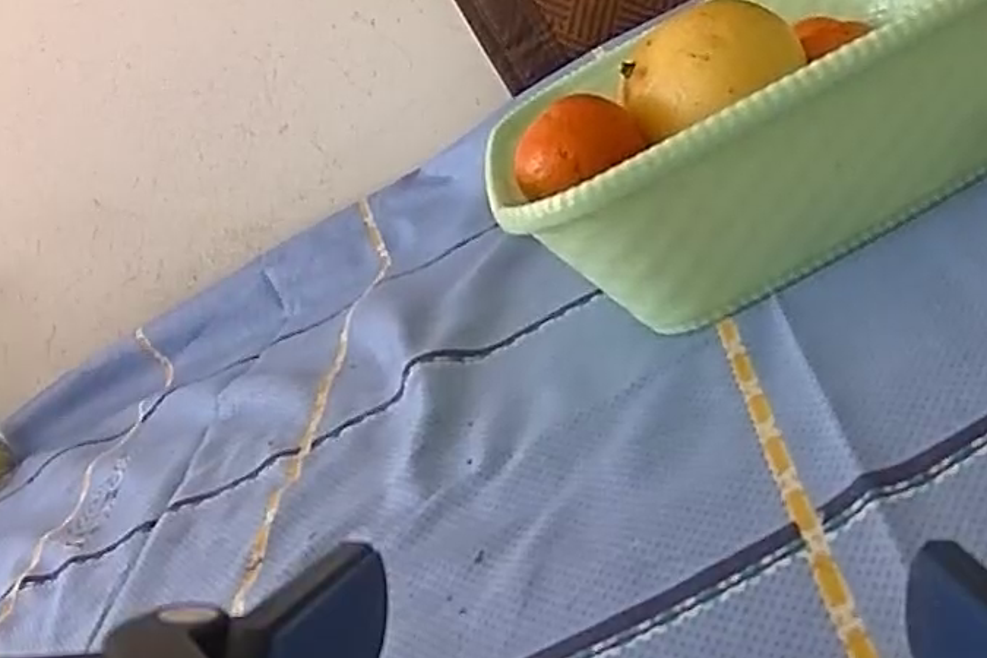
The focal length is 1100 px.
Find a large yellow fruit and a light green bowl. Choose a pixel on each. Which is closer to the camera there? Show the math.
Large yellow fruit: at (709, 54), depth ≈ 31.8 cm
Light green bowl: at (904, 114), depth ≈ 27.1 cm
Depths: 27.1 < 31.8
Closer to the camera: light green bowl
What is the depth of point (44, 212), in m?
0.595
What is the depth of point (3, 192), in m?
0.586
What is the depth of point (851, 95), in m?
0.263
